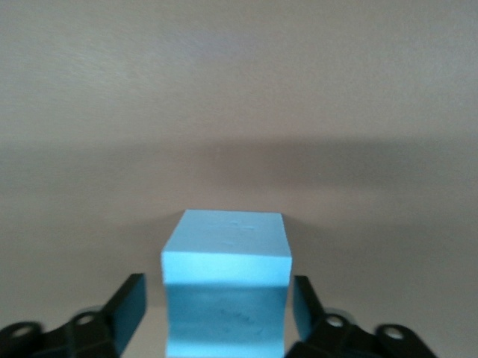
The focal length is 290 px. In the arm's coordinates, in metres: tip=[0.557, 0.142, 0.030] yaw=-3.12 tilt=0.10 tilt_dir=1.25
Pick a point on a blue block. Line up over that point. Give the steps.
Blue block: pixel (225, 257)
Spot straight below the gripper: (221, 285)
Gap right in the picture: about 0.005 m
Gap up in the picture: about 0.029 m
Picture right, in the arm's axes = (cos(yaw), sin(yaw)) = (cos(-3.12), sin(-3.12)) = (-1.000, -0.022)
Picture up, in the arm's axes = (-sin(yaw), cos(yaw)) = (0.022, -1.000)
Move = gap right * picture right + gap up * picture up = 0.005 * (-1.000, -0.022) + 0.029 * (0.022, -1.000) = (-0.004, -0.029) m
Target = tip + move = (0.557, 0.142) + (-0.004, -0.029) = (0.553, 0.113) m
Distance to move = sqrt((-0.004)^2 + (-0.029)^2) = 0.029 m
Lined up before the move (within 0.02 m)? 0.029 >= 0.02, so no
